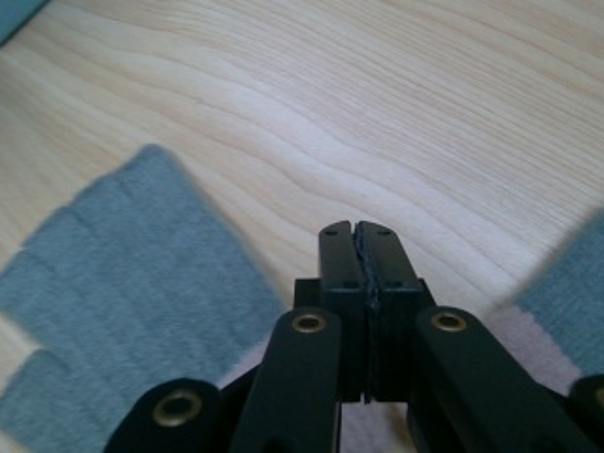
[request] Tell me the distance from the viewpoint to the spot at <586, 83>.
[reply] 0.175 m.
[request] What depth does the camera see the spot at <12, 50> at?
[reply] 0.222 m.
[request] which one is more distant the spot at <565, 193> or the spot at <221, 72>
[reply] The spot at <221, 72>.
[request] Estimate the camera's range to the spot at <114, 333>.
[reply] 0.157 m.
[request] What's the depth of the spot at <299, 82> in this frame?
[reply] 0.194 m.
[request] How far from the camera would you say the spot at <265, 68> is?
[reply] 0.198 m.
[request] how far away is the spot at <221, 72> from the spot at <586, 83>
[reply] 0.167 m.
